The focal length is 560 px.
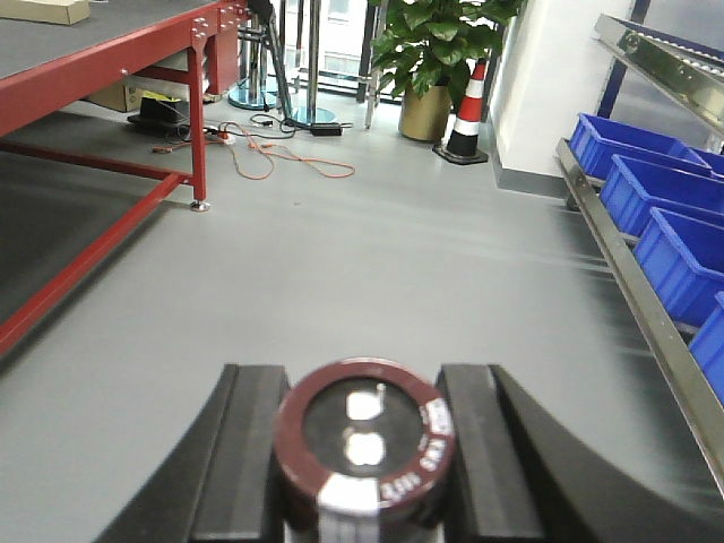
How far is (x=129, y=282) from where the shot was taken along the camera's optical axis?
1827 millimetres

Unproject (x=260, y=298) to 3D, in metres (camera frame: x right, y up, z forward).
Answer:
(-0.329, -0.146, 1.832)

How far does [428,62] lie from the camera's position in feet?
9.193

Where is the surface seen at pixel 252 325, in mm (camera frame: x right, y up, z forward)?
(-333, -221, 1722)

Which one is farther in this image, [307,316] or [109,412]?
[307,316]

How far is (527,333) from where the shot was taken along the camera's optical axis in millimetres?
1837

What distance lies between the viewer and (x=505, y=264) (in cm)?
215.3

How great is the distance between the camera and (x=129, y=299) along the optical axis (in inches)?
69.27

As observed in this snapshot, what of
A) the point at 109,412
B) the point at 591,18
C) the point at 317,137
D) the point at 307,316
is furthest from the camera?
the point at 317,137

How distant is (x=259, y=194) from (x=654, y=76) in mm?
1517

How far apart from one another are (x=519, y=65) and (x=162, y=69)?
157.6 cm

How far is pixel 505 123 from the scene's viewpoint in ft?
8.994

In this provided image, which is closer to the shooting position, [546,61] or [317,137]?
[546,61]

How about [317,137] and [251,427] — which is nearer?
[251,427]

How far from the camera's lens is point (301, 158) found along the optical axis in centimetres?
272.1

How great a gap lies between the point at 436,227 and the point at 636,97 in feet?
3.321

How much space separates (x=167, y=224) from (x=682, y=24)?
2127 millimetres

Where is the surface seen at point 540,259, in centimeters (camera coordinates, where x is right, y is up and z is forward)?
(70.0, -2.4, 221.0)

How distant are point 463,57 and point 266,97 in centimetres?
117.9

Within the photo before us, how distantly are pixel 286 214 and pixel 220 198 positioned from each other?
29.4 centimetres

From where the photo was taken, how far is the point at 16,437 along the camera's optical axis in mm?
1325

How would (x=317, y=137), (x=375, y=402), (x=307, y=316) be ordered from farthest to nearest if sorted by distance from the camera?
1. (x=317, y=137)
2. (x=307, y=316)
3. (x=375, y=402)

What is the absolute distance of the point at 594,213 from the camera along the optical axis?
1.943m
